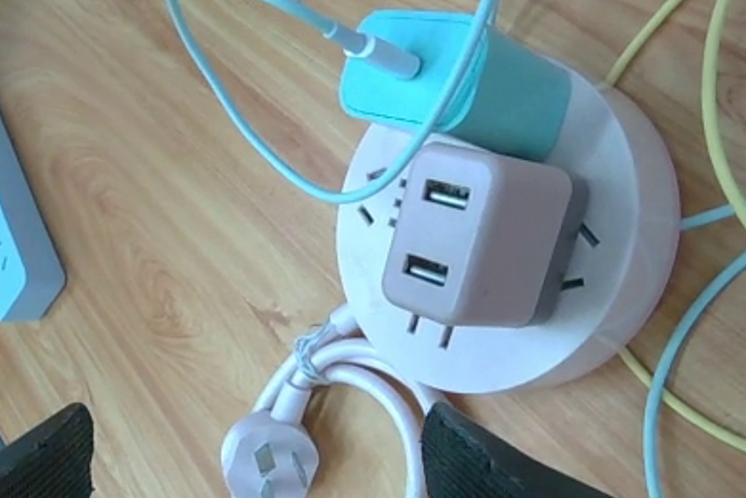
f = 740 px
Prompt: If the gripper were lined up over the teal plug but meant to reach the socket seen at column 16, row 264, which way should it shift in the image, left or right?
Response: left

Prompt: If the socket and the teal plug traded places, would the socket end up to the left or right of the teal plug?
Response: right

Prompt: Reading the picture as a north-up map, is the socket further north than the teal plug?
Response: no

